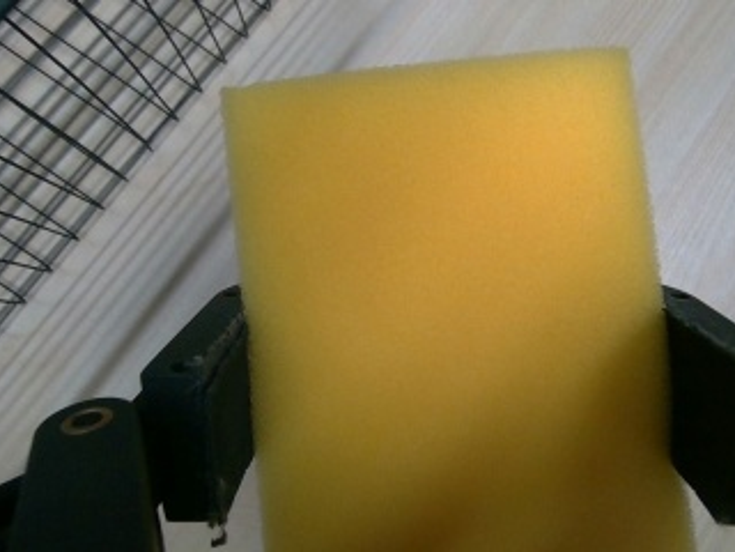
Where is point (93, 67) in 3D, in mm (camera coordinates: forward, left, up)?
(183, 97, 74)

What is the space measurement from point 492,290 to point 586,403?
0.076ft

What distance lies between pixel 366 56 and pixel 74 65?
10.3 centimetres

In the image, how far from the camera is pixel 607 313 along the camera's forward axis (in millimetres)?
75

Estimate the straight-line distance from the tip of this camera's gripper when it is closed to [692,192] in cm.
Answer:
12.9

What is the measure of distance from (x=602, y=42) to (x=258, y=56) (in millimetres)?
130

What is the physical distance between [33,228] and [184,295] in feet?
0.184

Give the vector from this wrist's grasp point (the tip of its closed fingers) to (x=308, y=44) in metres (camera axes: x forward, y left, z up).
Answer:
(0.072, 0.039, 0.092)

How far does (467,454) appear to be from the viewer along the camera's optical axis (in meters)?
0.076

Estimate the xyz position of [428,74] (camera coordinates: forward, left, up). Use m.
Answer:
(0.075, -0.009, 0.030)

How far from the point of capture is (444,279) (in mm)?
75

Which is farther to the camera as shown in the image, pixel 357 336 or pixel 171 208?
pixel 171 208

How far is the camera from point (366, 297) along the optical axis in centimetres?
7.7

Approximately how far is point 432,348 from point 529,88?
0.042 metres

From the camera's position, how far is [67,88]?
182 mm

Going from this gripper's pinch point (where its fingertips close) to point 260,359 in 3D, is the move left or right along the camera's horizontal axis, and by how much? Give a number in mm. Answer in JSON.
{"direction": "left", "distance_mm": 35}

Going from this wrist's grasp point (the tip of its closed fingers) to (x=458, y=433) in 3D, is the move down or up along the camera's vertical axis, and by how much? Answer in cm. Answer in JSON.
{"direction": "down", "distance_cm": 1.7}

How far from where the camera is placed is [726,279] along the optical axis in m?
0.174

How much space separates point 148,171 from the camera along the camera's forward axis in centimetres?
17.9

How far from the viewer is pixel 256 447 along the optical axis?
85mm

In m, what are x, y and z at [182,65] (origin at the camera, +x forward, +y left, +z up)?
(0.184, 0.066, 0.075)

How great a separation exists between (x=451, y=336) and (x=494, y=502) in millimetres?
27

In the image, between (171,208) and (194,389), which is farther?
(171,208)

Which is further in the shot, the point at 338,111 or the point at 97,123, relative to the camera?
the point at 97,123

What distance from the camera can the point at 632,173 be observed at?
7.7cm
